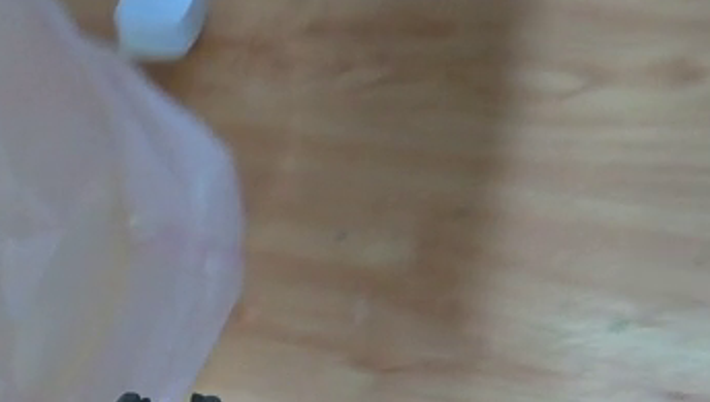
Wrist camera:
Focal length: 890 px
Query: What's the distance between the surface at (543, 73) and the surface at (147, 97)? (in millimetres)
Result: ~148 millimetres
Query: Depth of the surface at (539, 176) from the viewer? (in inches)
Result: ~13.1 inches
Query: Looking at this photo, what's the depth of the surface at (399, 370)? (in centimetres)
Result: ~34.4 centimetres
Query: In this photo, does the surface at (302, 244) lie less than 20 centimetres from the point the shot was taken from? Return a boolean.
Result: False
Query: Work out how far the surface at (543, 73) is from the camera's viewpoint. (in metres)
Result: ~0.332 metres
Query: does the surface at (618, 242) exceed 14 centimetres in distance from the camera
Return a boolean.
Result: True
